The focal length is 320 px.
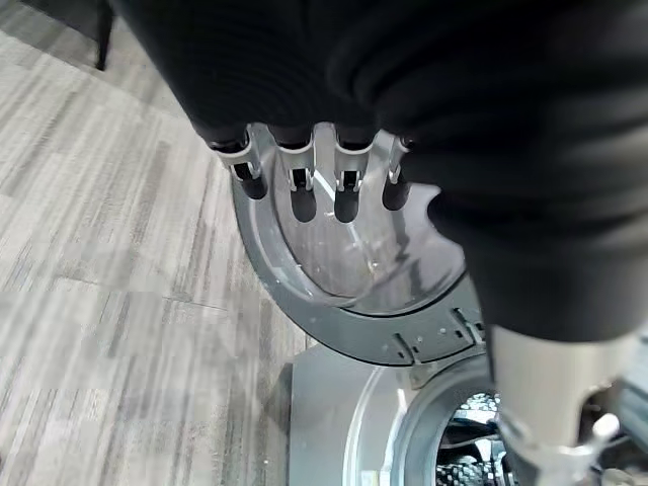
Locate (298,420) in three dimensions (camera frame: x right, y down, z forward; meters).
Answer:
(-0.052, 0.278, 0.546)

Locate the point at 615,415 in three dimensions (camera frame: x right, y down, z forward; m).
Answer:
(0.069, 0.037, 0.074)

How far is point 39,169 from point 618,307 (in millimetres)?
764

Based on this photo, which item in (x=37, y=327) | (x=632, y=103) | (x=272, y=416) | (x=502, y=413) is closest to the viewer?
(x=632, y=103)

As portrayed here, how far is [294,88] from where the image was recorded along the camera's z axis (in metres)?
0.070

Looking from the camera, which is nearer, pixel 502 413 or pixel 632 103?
pixel 632 103

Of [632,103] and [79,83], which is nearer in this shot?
[632,103]

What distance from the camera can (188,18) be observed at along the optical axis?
0.056 meters

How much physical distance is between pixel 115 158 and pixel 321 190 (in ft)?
1.710

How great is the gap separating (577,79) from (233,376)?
60.8 centimetres

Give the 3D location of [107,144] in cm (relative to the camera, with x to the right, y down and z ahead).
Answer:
(-45.6, -24.2, 65.2)

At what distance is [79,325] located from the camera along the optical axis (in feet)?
1.566

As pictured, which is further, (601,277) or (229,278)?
(229,278)

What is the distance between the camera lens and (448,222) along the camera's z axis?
2.76 inches

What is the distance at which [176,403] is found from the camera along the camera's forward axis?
50.1 centimetres

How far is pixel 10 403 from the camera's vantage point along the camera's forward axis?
15.65 inches

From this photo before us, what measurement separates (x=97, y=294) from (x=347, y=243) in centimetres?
42.3

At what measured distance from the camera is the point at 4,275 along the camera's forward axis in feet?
1.486

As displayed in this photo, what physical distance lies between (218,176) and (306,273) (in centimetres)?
49.2

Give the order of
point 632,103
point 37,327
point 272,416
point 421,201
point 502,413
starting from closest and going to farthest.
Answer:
point 632,103
point 502,413
point 421,201
point 37,327
point 272,416

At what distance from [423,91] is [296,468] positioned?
0.587 m

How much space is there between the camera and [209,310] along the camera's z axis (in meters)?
0.596

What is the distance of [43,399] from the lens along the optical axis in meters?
0.418
